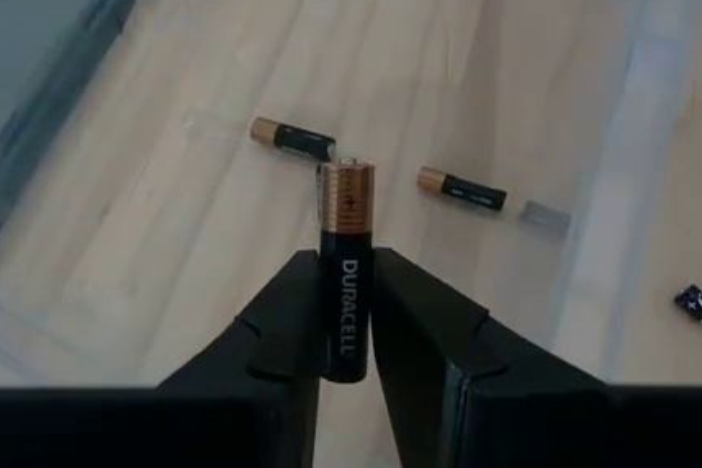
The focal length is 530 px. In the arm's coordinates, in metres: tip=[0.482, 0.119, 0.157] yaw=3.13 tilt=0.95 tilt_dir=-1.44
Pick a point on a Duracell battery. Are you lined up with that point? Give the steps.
Duracell battery: pixel (347, 177)
Spot straight below the gripper: (337, 275)
Gap right in the image ≈ 0.005 m
Gap up in the image ≈ 0.009 m
Image right, in the arm's axes = (cos(yaw), sin(yaw)) = (cos(3.13), sin(3.13)) = (-1.000, 0.012)
Image up, in the arm's axes = (-sin(yaw), cos(yaw)) = (-0.012, -1.000)
Move = gap right · image right + gap up · image up = 0.005 · (-1.000, 0.012) + 0.009 · (-0.012, -1.000) = (-0.005, -0.009) m
Target = tip + move = (0.482, 0.119) + (-0.005, -0.009) = (0.477, 0.110) m
Length of the move = √((-0.005)² + (-0.009)²) = 0.010 m
Lined up (within 0.02 m)? 0.010 < 0.02, so yes
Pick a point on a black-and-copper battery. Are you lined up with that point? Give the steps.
Black-and-copper battery: pixel (436, 180)
Spot straight below the gripper: (337, 275)
Gap right in the image ≈ 0.038 m
Gap up in the image ≈ 0.105 m
Image right, in the arm's axes = (cos(yaw), sin(yaw)) = (cos(3.13), sin(3.13)) = (-1.000, 0.012)
Image up, in the arm's axes = (-sin(yaw), cos(yaw)) = (-0.012, -1.000)
Move = gap right · image right + gap up · image up = 0.038 · (-1.000, 0.012) + 0.105 · (-0.012, -1.000) = (-0.039, -0.105) m
Target = tip + move = (0.482, 0.119) + (-0.039, -0.105) = (0.443, 0.014) m
Length of the move = √((-0.039)² + (-0.105)²) = 0.112 m
Lined up (within 0.02 m)? 0.112 ≥ 0.02, so no
